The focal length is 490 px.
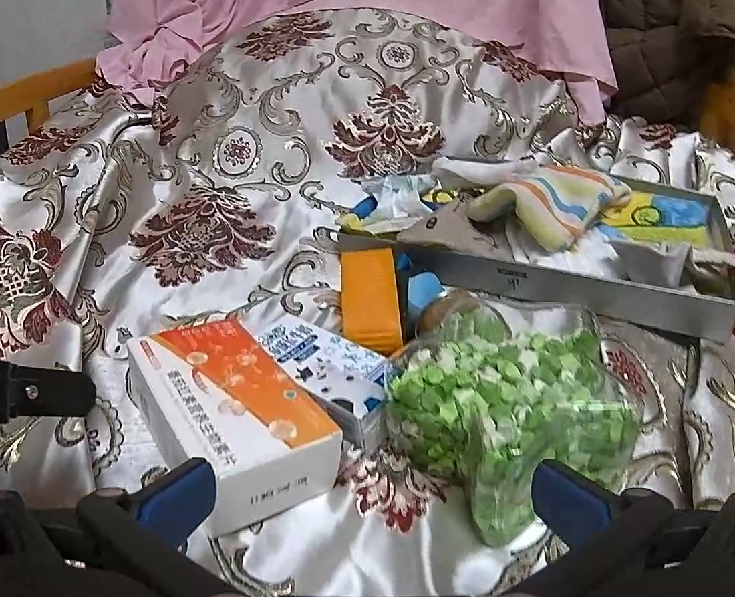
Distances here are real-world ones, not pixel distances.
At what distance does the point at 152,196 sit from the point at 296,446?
1.451ft

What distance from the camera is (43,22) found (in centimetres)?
108.1

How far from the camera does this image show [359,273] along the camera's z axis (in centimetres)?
37.1

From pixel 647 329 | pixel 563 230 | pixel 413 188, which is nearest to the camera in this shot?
pixel 647 329

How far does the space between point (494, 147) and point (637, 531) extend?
0.661 meters

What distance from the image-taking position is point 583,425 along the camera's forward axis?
22.7 centimetres

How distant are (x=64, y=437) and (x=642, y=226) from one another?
550mm

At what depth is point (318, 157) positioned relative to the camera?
648 millimetres

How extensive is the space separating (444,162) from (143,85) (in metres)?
0.600

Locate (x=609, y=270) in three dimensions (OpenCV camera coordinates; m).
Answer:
(0.200, -0.026, 0.377)

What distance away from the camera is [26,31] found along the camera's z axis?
1091 mm

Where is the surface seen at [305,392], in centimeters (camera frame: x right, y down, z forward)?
(-3.7, 5.7, 29.5)

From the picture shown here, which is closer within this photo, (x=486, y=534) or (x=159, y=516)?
(x=159, y=516)

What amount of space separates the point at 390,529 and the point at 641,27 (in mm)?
893

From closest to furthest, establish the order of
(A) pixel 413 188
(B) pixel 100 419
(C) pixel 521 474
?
1. (C) pixel 521 474
2. (B) pixel 100 419
3. (A) pixel 413 188

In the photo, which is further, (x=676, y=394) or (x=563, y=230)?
(x=563, y=230)

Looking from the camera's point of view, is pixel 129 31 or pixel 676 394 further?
pixel 129 31

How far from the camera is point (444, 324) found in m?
0.310

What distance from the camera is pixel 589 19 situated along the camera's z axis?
2.279 ft

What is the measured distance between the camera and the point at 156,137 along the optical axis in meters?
0.599

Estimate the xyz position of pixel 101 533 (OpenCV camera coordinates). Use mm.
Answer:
(-45, 39, 68)

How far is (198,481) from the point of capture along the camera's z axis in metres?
0.113

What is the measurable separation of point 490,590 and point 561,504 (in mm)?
124
